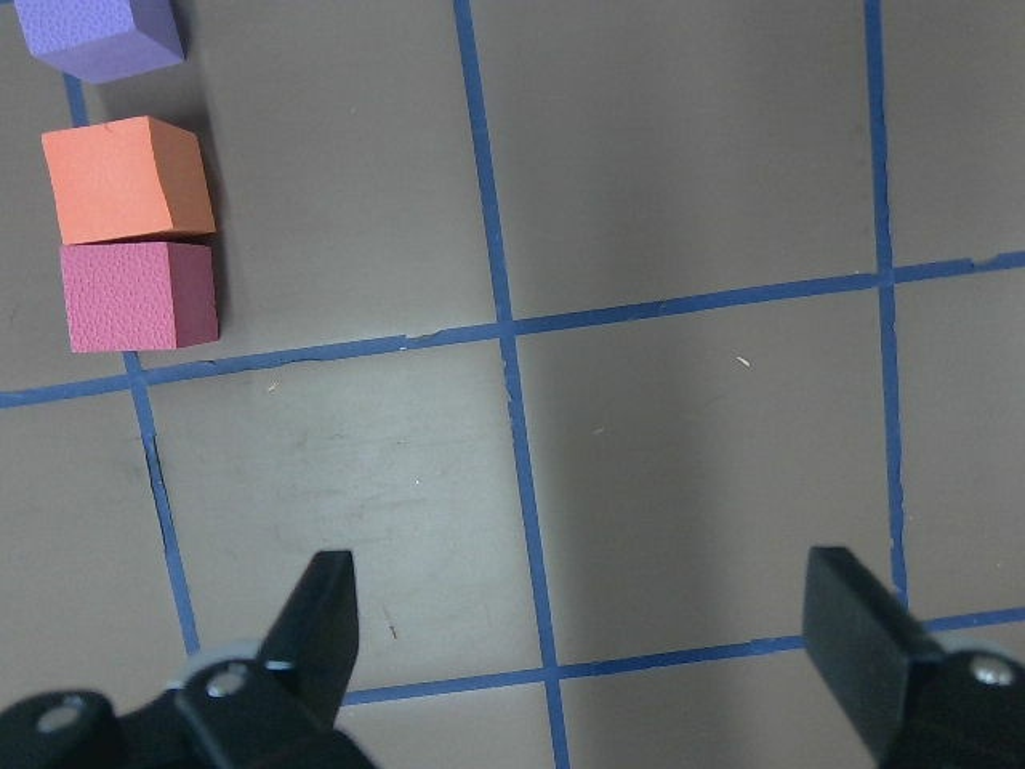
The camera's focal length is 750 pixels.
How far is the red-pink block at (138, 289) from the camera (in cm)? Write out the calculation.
Physical span ≈ 5.8 cm
Edge pixels: (137, 242), (141, 348)
Span in pixels = √((141 - 137)² + (348 - 242)²) = 106 px
Depth = focal length · physical span / span in pixels = 750 · 5.8 / 106 = 41.0 cm
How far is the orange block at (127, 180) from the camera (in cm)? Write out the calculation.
Physical span ≈ 6.2 cm
Edge pixels: (117, 120), (137, 237)
Span in pixels = √((137 - 117)² + (237 - 120)²) = 119 px
Depth = focal length · physical span / span in pixels = 750 · 6.2 / 119 = 39.1 cm
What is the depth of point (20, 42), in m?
0.449
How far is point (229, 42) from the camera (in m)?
0.448
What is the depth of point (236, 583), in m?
0.502
